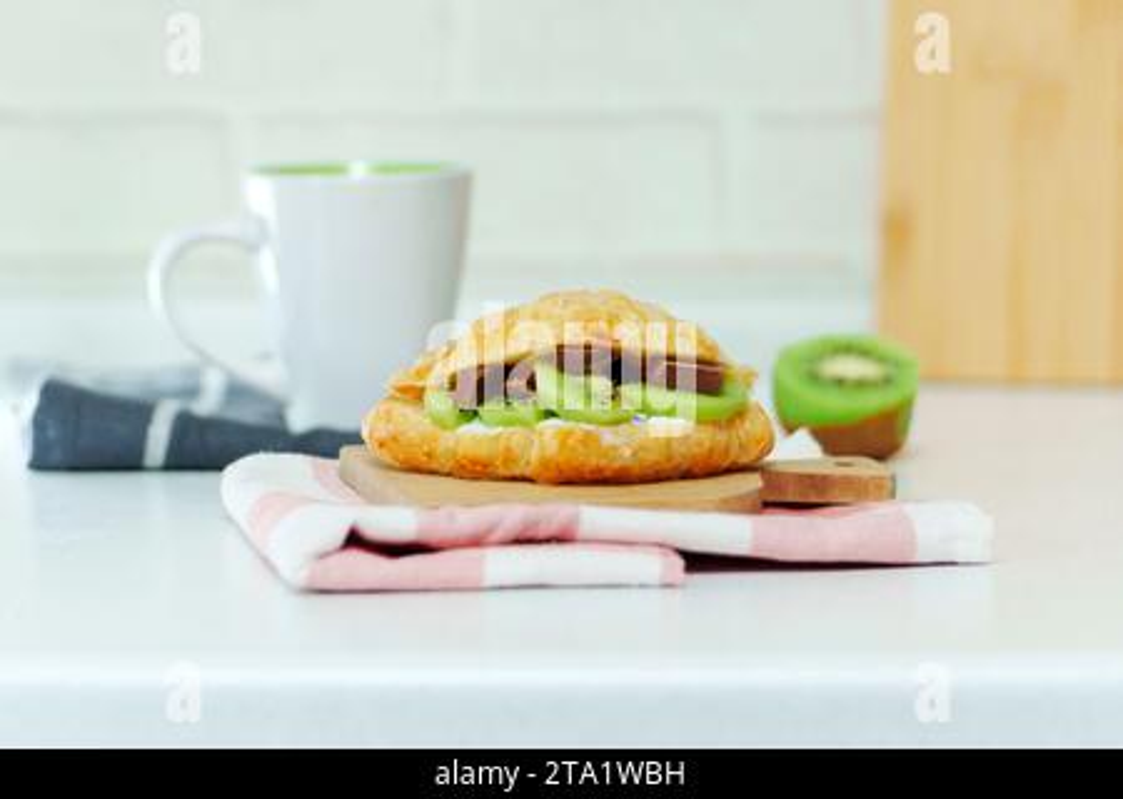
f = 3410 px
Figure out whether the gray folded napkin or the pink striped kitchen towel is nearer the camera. The pink striped kitchen towel, I think.
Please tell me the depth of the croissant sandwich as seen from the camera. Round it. 1.1 m.
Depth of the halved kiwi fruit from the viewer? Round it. Looks like 1.3 m.
